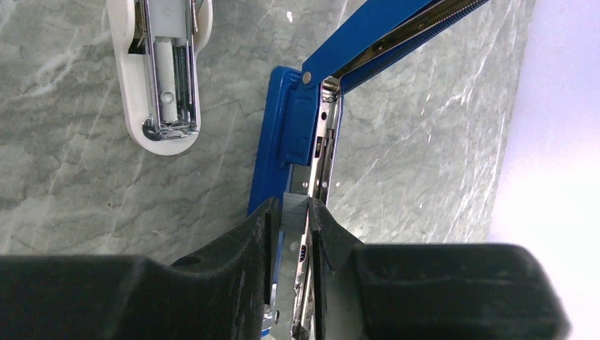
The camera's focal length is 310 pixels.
### camera to the surface at (309, 294) distance pls
The depth is 15.4 cm.

### Tell me how far into the scene the surface at (552, 234) sits, measured from the camera.
About 47.9 cm from the camera.

### What's the depth to the surface at (164, 138)?
Around 12.0 cm.

